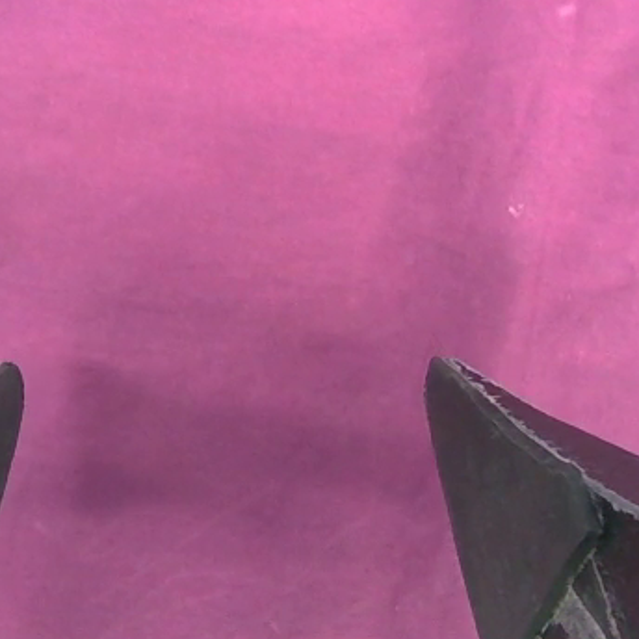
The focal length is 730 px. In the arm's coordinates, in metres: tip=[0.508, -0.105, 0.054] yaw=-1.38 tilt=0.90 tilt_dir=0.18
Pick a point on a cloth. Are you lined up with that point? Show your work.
Cloth: at (208, 112)
Spot straight below the gripper: (228, 358)
Offset right in the image ≈ -0.005 m
Offset up in the image ≈ 0.062 m
Image right, in the arm's axes = (cos(yaw), sin(yaw)) = (cos(-1.38), sin(-1.38)) = (0.190, -0.982)
Image up, in the arm's axes = (-sin(yaw), cos(yaw)) = (0.982, 0.190)
Move = offset right * image right + offset up * image up = -0.005 * (0.190, -0.982) + 0.062 * (0.982, 0.190) = (0.060, 0.017) m
Target = tip + move = (0.508, -0.105) + (0.060, 0.017) = (0.568, -0.088) m
Length of the move = sqrt(0.060^2 + 0.017^2) = 0.062 m
Lined up (within 0.02 m)? 0.062 >= 0.02, so no
